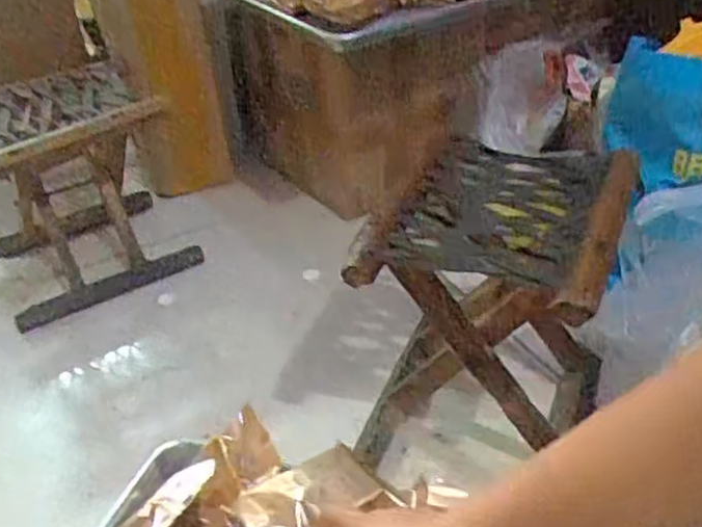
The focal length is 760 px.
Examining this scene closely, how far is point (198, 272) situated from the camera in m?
1.115

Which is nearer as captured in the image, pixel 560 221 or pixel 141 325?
pixel 560 221

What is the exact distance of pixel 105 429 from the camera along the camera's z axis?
0.881 m

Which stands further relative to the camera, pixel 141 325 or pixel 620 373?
pixel 141 325

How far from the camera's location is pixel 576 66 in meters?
1.232

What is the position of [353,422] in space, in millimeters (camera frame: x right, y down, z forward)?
(3, 189, 903)

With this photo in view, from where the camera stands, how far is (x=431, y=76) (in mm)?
1082

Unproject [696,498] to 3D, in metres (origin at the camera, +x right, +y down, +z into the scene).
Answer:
(0.170, 0.116, 0.381)

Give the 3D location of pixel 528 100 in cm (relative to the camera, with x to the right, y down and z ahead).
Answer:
(25.5, -23.5, 111.0)

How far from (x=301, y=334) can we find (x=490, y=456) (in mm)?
301

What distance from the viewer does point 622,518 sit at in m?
0.411

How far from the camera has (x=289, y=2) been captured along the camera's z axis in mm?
1041

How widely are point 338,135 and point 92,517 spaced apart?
73.9 cm

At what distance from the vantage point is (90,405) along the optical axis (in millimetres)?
915

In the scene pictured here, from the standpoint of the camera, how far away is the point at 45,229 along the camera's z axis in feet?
3.708

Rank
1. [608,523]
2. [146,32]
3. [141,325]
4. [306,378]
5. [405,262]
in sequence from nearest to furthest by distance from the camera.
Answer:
[608,523] < [405,262] < [306,378] < [141,325] < [146,32]

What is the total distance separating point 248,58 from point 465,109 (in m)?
0.375

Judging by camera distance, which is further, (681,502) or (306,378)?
(306,378)

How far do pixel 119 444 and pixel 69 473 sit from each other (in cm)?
6.2

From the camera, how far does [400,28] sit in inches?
39.76

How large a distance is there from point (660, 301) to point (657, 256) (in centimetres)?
6.4

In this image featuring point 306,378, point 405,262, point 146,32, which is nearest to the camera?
point 405,262

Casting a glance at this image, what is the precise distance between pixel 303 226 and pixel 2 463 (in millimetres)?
543
